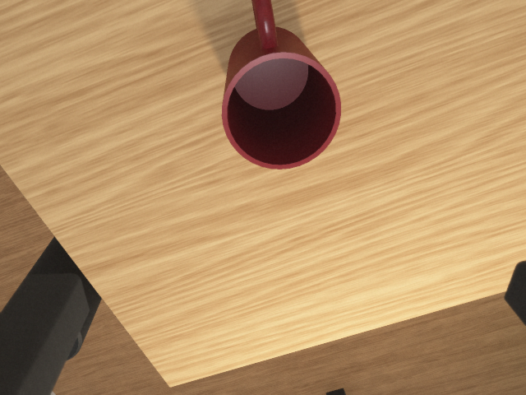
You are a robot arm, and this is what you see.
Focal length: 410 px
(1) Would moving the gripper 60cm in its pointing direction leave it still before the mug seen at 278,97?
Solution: no
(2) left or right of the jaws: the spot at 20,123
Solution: The spot at 20,123? left.
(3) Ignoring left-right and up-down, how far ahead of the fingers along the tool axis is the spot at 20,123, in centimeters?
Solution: About 27cm.
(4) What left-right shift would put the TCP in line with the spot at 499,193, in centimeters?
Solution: My estimate is 23cm right.
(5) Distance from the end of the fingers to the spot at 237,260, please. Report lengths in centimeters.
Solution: Around 34cm, I'd say.
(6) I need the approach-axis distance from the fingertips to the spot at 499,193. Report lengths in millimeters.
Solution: Roughly 272mm.
